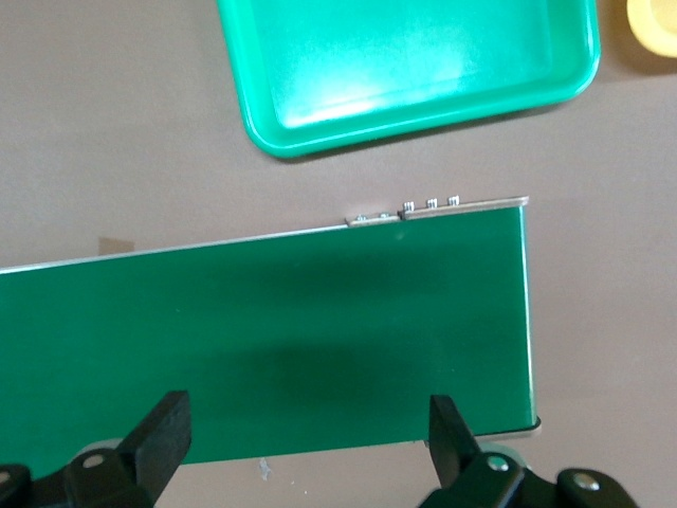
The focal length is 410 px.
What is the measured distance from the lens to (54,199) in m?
0.328

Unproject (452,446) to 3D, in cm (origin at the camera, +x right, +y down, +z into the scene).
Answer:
(3.2, 5.6, 11.9)

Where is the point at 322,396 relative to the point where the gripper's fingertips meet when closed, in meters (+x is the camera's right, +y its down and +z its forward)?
(-0.002, 0.034, 0.108)

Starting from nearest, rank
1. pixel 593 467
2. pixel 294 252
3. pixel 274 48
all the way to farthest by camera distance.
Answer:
1. pixel 294 252
2. pixel 274 48
3. pixel 593 467

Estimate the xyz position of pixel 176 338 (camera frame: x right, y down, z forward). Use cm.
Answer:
(-10.8, 5.4, 26.7)

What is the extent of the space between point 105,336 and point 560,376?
351 mm

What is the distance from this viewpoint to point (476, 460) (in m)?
0.107

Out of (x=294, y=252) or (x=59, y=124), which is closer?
(x=294, y=252)

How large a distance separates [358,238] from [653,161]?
24.5 centimetres

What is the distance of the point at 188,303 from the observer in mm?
263

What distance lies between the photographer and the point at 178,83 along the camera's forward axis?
1.023ft

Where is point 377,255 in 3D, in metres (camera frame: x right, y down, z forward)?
(0.023, 0.000, 0.257)

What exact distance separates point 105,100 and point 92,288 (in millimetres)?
153

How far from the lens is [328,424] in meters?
0.274

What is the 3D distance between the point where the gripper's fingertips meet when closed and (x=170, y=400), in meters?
0.054

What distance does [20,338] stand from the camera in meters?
0.268

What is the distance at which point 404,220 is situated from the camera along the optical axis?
255mm

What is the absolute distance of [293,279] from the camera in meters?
0.260

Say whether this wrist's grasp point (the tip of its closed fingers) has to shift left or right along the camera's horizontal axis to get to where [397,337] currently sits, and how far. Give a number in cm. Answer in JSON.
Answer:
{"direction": "right", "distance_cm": 4.7}

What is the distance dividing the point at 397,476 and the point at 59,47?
445 millimetres

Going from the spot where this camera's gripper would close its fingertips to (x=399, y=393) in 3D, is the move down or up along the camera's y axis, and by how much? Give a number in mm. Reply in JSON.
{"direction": "down", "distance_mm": 31}

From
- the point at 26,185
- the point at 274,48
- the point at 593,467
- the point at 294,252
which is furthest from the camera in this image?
the point at 593,467

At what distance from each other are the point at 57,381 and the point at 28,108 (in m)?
0.212

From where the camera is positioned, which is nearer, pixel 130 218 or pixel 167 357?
pixel 167 357

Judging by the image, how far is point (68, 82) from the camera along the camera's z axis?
1.028 ft

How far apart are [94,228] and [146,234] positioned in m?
0.043

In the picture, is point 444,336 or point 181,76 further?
point 181,76
